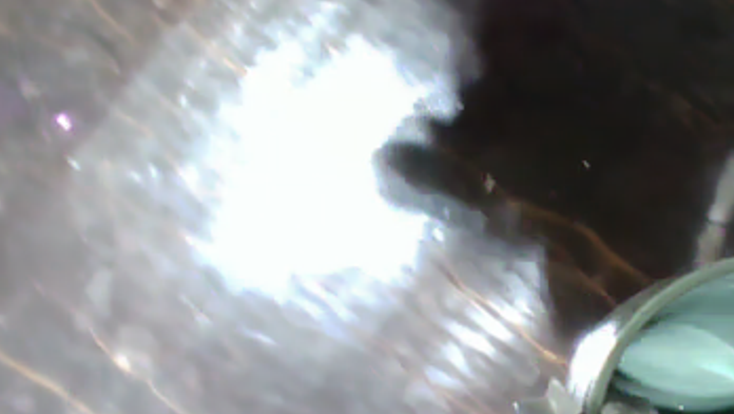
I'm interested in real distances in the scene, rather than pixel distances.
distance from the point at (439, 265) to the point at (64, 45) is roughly 16.4 cm
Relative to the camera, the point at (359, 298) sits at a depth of 37.6 cm.
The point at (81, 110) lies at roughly 36.8 cm from the camera.
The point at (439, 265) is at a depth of 37.2 cm.
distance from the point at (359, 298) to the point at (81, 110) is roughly 12.7 cm
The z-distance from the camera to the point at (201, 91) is 36.5 cm.
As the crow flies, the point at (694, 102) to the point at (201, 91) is 18.7 cm.
